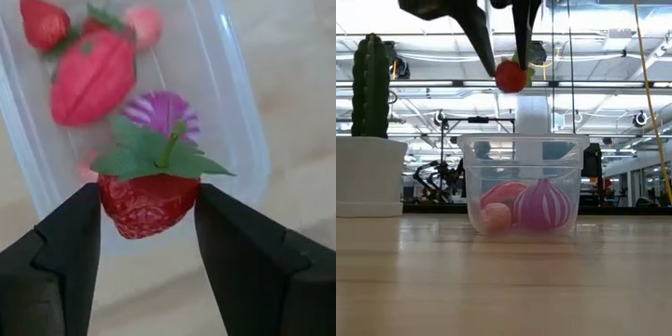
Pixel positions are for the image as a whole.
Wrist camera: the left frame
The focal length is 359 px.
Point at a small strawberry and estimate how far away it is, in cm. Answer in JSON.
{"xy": [43, 21], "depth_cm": 22.8}
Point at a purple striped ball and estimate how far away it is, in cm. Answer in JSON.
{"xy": [160, 112], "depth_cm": 22.4}
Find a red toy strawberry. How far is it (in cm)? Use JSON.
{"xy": [146, 201], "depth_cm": 10.0}
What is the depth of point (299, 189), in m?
0.278
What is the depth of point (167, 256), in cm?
27.0
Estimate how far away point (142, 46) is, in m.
0.238
